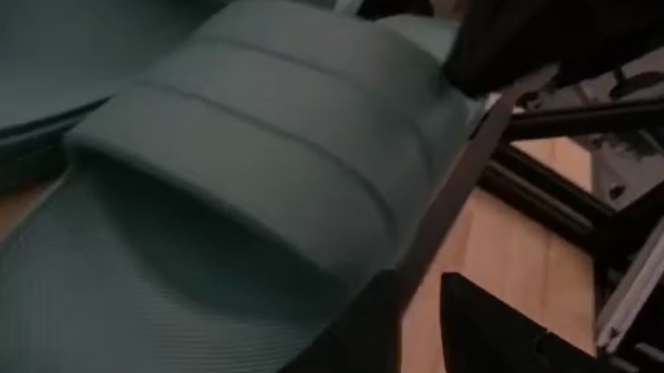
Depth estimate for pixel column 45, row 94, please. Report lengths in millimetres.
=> Depth: 155mm.
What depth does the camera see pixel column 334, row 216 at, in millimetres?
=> Around 118mm.
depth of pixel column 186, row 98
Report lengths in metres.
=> Roughly 0.127m.
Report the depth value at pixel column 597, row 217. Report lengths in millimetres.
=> 505mm or so.
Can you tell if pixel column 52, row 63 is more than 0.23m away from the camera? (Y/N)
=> N
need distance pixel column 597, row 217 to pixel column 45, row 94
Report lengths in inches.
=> Best guess: 20.5in.
